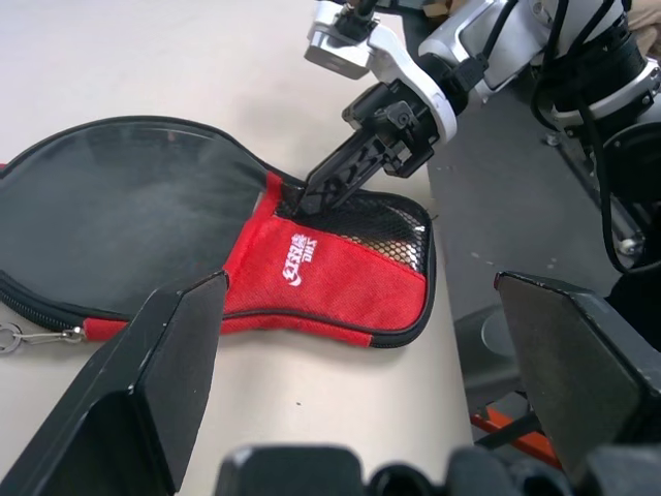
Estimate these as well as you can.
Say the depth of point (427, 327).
9.1 inches, roughly.
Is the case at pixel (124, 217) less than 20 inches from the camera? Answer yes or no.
yes
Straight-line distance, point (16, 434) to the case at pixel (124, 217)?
The distance is about 5.0 inches.
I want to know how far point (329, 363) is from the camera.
About 8.3 inches from the camera.
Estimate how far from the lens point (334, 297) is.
Estimated at 9.1 inches.
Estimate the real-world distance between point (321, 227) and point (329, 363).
Roughly 3.6 inches.
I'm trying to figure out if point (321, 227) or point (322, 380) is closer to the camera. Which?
Pretty sure it's point (322, 380).
